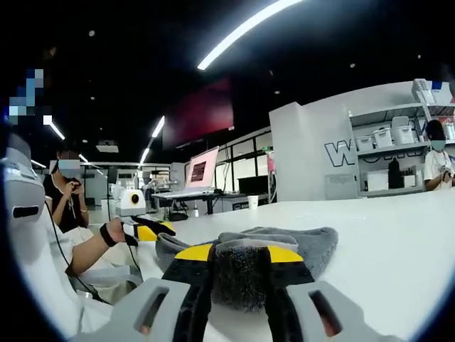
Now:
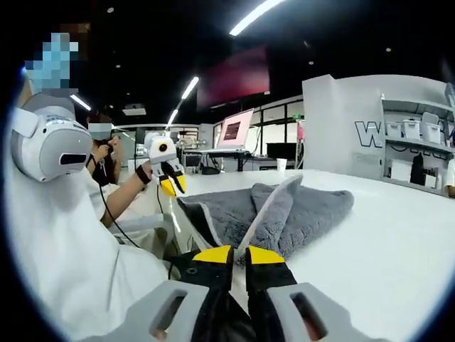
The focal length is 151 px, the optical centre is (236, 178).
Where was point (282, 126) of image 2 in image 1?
[252, 160]
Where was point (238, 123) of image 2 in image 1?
[204, 163]
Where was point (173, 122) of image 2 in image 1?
[145, 162]
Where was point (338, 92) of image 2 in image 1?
[305, 117]
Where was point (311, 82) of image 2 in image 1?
[277, 112]
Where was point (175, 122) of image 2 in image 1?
[147, 162]
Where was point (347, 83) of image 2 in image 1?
[313, 107]
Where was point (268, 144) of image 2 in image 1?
[239, 180]
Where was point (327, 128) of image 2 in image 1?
[297, 156]
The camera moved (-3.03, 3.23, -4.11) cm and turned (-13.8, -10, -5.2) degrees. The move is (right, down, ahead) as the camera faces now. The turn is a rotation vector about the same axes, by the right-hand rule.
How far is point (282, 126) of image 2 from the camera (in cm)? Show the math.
Same point in image 1: (252, 160)
Lens distortion: small
Corrected for the turn = (252, 160) rotated by (13.8, 10, 5.2) degrees = (285, 123)
Shift in x = 285 - 282 = 3 px, too small to triangulate
Estimated depth ≈ 397.9 cm
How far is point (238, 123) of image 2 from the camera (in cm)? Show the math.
Same point in image 1: (204, 163)
Lens distortion: small
Corrected for the turn = (204, 163) rotated by (13.8, 10, 5.2) degrees = (233, 124)
Shift in x = 233 - 238 = -5 px, too small to triangulate
Estimated depth ≈ 88.2 cm
